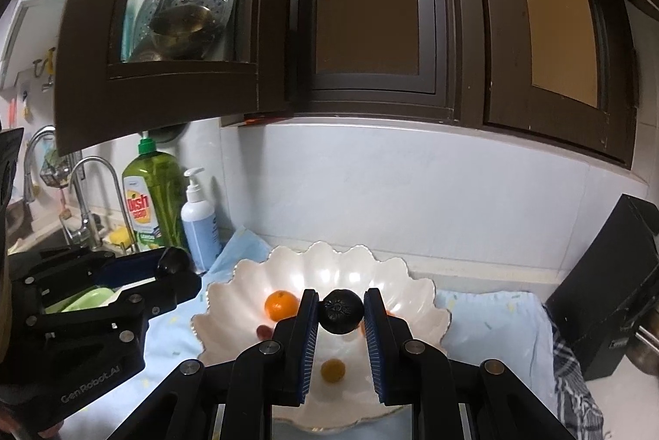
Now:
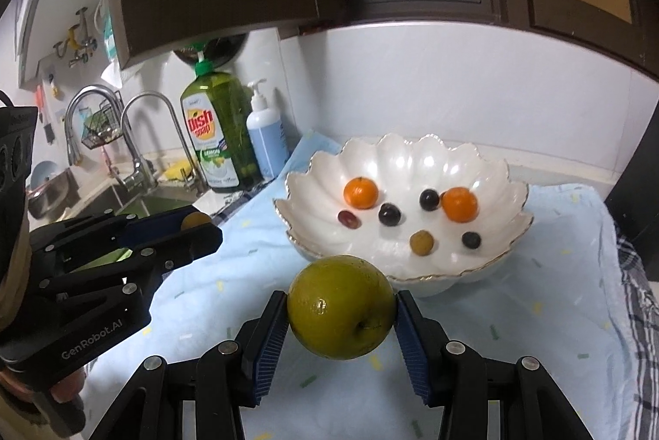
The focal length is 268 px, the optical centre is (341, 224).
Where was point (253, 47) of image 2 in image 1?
[196, 130]
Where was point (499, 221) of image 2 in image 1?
hidden
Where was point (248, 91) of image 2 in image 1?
[185, 179]
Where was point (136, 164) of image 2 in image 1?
[84, 220]
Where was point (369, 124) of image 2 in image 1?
[300, 228]
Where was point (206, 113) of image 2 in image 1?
[143, 198]
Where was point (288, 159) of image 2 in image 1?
[219, 253]
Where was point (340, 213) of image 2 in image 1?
[259, 328]
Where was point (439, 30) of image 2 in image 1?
[379, 135]
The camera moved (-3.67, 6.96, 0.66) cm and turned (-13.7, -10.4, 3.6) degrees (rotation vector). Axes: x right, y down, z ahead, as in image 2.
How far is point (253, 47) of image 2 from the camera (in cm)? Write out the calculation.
In image 1: (196, 130)
Lens distortion: too large to triangulate
Estimated depth ≈ 38.3 cm
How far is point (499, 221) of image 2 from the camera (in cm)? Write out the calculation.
In image 1: hidden, so can't triangulate
Estimated depth ≈ 25.9 cm
